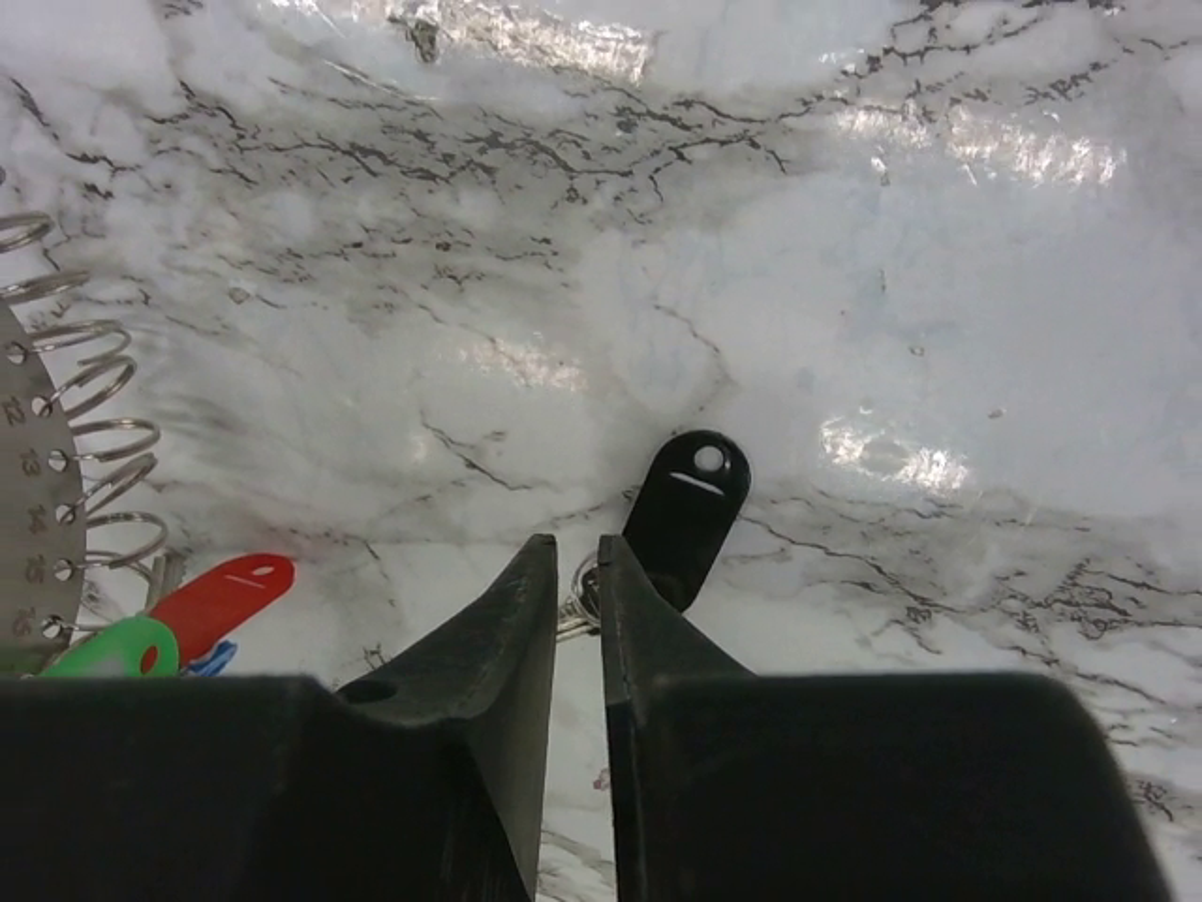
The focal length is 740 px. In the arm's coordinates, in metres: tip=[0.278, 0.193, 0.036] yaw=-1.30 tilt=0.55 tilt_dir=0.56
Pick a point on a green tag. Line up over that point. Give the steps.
Green tag: pixel (136, 643)
Going straight down, the gripper lands at: (596, 506)
Error right in the image ≈ -0.085 m
Error up in the image ≈ -0.015 m
Image right, in the arm's axes = (cos(yaw), sin(yaw)) = (cos(-1.30), sin(-1.30)) = (0.267, -0.964)
Image up, in the arm's axes = (-sin(yaw), cos(yaw)) = (0.964, 0.267)
Move = error right · image right + error up · image up = -0.085 · (0.267, -0.964) + (-0.015) · (0.964, 0.267) = (-0.037, 0.078) m
Goal = tip + move = (0.278, 0.193) + (-0.037, 0.078) = (0.241, 0.271) m
Distance to move = √((-0.037)² + 0.078²) = 0.086 m
Lined up before moving (within 0.02 m)? 0.086 ≥ 0.02, so no
